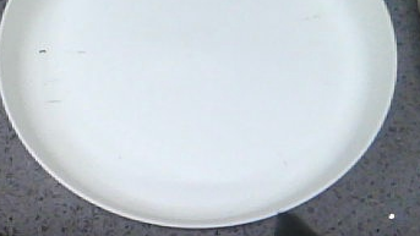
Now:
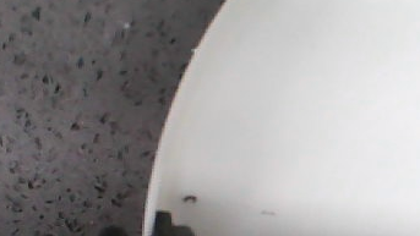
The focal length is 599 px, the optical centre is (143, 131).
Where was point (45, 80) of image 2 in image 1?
out of view
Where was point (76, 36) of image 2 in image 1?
out of view
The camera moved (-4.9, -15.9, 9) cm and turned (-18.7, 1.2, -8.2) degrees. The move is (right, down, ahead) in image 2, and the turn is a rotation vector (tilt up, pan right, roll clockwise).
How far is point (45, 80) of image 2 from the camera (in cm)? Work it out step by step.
Same point in image 1: out of view, so can't triangulate
Depth ≈ 18.8 cm
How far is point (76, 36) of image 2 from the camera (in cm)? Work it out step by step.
Same point in image 1: out of view, so can't triangulate
Depth ≈ 18.9 cm
